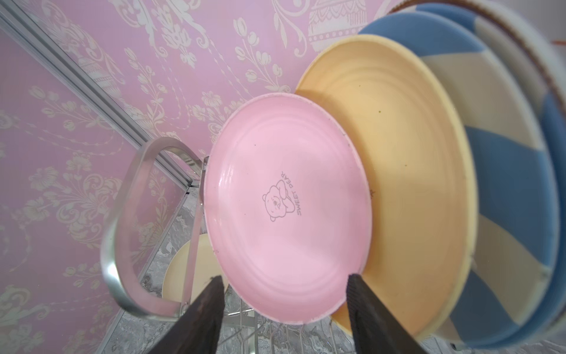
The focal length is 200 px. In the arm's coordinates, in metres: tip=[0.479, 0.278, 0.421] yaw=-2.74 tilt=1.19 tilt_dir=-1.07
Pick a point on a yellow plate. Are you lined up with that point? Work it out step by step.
Yellow plate: at (366, 79)
Spot straight below the gripper: (313, 316)
Offset right in the picture ≈ 0.067 m
Offset up in the picture ≈ 0.109 m
Picture right, in the arm's axes = (cos(yaw), sin(yaw)) = (cos(-2.74), sin(-2.74)) = (-0.920, -0.391)
Picture up, in the arm's axes = (-sin(yaw), cos(yaw)) = (0.391, -0.920)
Move = offset right * picture right + offset up * picture up = 0.067 * (-0.920, -0.391) + 0.109 * (0.391, -0.920) = (-0.019, -0.126) m
Target = tip + move = (0.479, 0.278) + (-0.019, -0.126) = (0.460, 0.152) m
Length of the move = sqrt((-0.019)^2 + (-0.126)^2) = 0.127 m
Lined up (within 0.02 m)? 0.127 >= 0.02, so no
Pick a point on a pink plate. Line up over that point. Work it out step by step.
Pink plate: at (287, 204)
Spot straight below the gripper: (313, 316)
Offset right in the picture ≈ -0.013 m
Offset up in the picture ≈ 0.088 m
Picture right, in the arm's axes = (cos(yaw), sin(yaw)) = (cos(-2.74), sin(-2.74)) = (-0.920, -0.391)
Picture up, in the arm's axes = (-sin(yaw), cos(yaw)) = (0.391, -0.920)
Move = offset right * picture right + offset up * picture up = -0.013 * (-0.920, -0.391) + 0.088 * (0.391, -0.920) = (0.046, -0.076) m
Target = tip + move = (0.479, 0.278) + (0.046, -0.076) = (0.525, 0.202) m
Length of the move = sqrt(0.046^2 + (-0.076)^2) = 0.089 m
Lined up to begin with (within 0.02 m)? 0.089 >= 0.02, so no
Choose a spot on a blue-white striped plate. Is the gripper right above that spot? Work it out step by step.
Blue-white striped plate: at (517, 227)
Spot straight below the gripper: (313, 316)
Offset right in the picture ≈ 0.095 m
Offset up in the picture ≈ 0.010 m
Picture right, in the arm's axes = (cos(yaw), sin(yaw)) = (cos(-2.74), sin(-2.74)) = (-0.920, -0.391)
Picture up, in the arm's axes = (-sin(yaw), cos(yaw)) = (0.391, -0.920)
Move = offset right * picture right + offset up * picture up = 0.095 * (-0.920, -0.391) + 0.010 * (0.391, -0.920) = (-0.083, -0.046) m
Target = tip + move = (0.479, 0.278) + (-0.083, -0.046) = (0.396, 0.232) m
Length of the move = sqrt((-0.083)^2 + (-0.046)^2) = 0.095 m
Lined up (within 0.02 m)? 0.095 >= 0.02, so no
